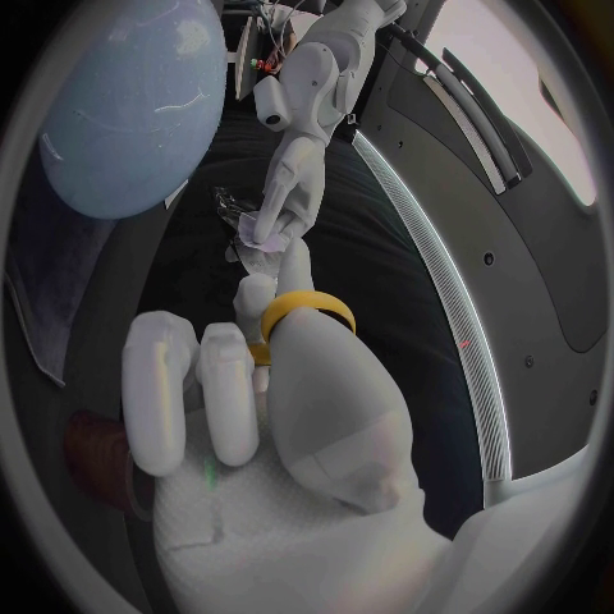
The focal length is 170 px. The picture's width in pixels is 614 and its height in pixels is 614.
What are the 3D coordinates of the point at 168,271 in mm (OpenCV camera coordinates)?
(-571, -118, 597)

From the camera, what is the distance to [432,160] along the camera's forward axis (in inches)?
45.32

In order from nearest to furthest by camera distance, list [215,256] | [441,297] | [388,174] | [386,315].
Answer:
1. [215,256]
2. [386,315]
3. [441,297]
4. [388,174]

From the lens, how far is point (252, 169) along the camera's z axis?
1.098 metres

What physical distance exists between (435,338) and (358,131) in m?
2.711

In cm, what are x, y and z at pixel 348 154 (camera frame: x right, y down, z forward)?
(63.9, -171.2, 202.1)

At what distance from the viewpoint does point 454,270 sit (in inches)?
43.18

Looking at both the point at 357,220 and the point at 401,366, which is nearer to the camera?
the point at 401,366

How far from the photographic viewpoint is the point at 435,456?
0.625 meters

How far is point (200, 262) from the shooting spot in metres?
0.657

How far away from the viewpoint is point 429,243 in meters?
1.325

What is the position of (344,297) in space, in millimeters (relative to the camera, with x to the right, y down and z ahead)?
(216, -37, 878)

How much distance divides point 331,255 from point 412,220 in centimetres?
117.3

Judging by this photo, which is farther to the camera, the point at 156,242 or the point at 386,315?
the point at 386,315

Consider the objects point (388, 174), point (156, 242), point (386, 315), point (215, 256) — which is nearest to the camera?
point (156, 242)

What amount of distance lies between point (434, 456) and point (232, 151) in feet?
7.253

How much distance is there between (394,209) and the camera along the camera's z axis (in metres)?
1.684

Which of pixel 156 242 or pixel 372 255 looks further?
pixel 372 255

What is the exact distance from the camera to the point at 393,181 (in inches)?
65.47

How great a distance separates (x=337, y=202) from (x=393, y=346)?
0.959 metres

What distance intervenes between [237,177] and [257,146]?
0.579 meters

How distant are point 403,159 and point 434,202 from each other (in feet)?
2.031

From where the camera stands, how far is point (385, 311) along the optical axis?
0.943 metres
